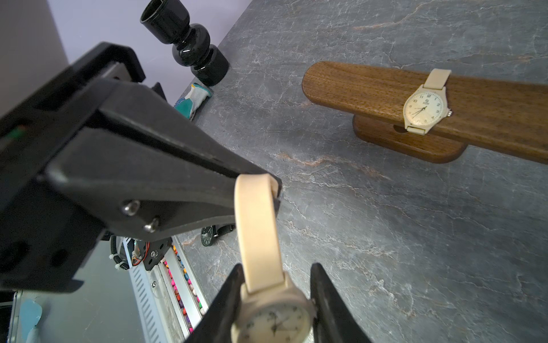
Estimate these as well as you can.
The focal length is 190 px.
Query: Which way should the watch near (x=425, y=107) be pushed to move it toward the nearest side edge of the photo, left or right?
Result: right
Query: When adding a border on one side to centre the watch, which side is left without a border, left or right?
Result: left
